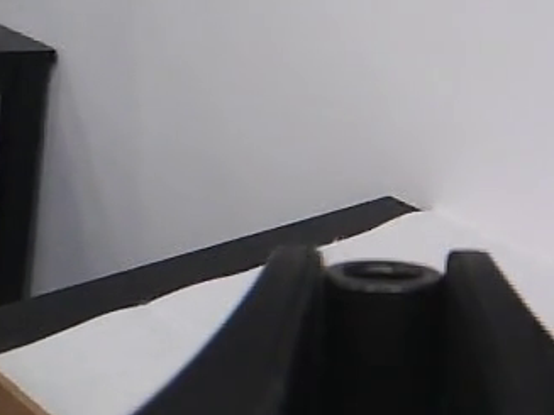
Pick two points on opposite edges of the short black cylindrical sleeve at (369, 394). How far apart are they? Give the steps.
Real span ≈ 1.5 cm
Endpoints: (319, 392), (440, 398)
Apparent span = √((440 - 319)² + (398 - 392)²) = 121 px
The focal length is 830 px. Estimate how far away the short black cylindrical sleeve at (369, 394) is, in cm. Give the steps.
Distance = focal length × real span / apparent span = 830 × 1.5 / 121 = 10.3 cm
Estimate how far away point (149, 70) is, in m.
1.269
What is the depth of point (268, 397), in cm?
7.8
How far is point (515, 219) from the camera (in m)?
0.893
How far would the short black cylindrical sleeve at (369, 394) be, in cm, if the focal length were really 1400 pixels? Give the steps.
Distance = focal length × real span / apparent span = 1400 × 1.5 / 121 = 17.4 cm
